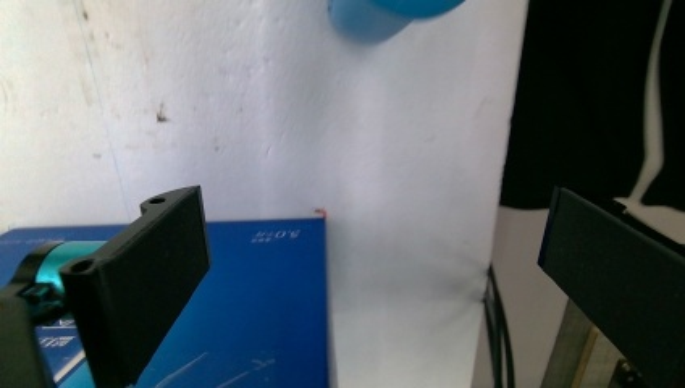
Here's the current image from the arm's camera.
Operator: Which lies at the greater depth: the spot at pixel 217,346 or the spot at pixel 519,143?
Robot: The spot at pixel 519,143 is the more distant one.
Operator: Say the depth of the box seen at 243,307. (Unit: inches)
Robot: It's roughly 7.2 in from the lens.
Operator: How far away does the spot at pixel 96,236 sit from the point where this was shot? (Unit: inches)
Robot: Maybe 10.1 in.
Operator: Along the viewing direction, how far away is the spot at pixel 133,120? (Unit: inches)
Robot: Looks like 9.8 in.
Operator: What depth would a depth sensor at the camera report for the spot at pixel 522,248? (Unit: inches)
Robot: Looks like 41.8 in.
